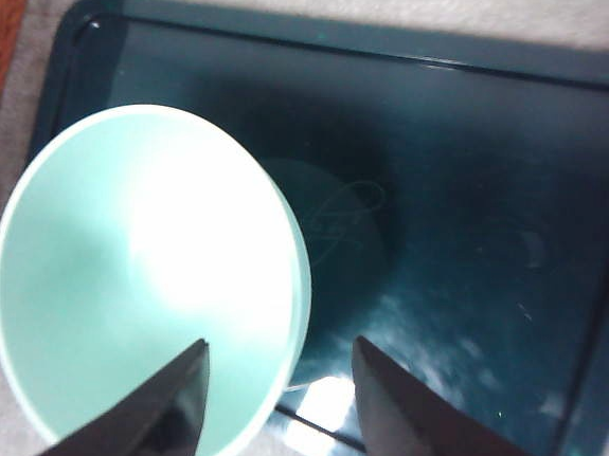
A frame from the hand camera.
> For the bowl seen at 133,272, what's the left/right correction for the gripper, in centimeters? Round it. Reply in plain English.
Laterally, the bowl seen at 133,272 lies away from the gripper tips by 6 centimeters left.
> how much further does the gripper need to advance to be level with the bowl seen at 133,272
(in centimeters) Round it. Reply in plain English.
Depth-wise, along the approach, the bowl seen at 133,272 lies in front of the fingers by 8 centimeters.
